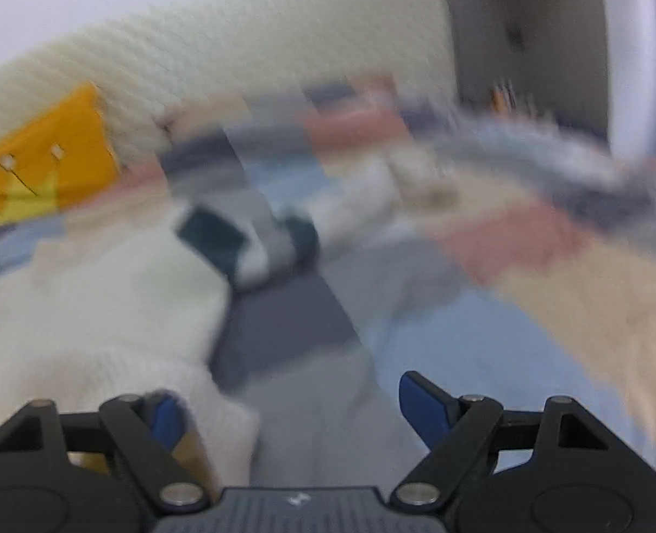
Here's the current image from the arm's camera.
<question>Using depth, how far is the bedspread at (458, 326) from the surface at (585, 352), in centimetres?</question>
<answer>Straight line: 11.5 centimetres.</answer>
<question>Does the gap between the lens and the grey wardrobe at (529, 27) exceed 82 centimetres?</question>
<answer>yep</answer>
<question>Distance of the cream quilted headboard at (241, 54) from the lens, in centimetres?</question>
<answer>105.6 centimetres from the camera.</answer>
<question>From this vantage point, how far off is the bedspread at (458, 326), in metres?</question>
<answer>That's 0.337 metres.</answer>
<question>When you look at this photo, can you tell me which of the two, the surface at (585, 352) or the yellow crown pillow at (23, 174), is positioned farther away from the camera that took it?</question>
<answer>The yellow crown pillow at (23, 174) is deeper.</answer>
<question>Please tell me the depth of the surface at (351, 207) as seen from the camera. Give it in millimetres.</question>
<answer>455 millimetres or so.</answer>
